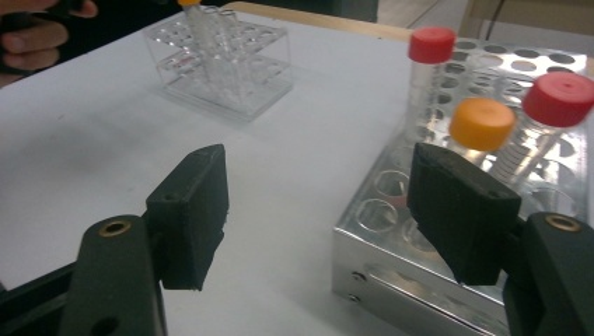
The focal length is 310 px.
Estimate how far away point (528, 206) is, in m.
0.15
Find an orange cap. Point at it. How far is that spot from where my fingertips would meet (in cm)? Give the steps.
Where the fingertips would meet: at (320, 185), depth ≈ 11.2 cm
Orange cap: at (484, 119), depth ≈ 11.1 cm
Forward = object depth − fingertip depth = 11.1 − 11.2 = -0.1 cm
Right of the fingertips ≈ 6.0 cm
Down from the fingertips ≈ -2.4 cm
Total distance = √(forward² + right² + down²) = √((-0.1)² + 6.0² + (-2.4)²) = 6.5 cm
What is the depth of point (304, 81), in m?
0.39
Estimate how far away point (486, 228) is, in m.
0.07
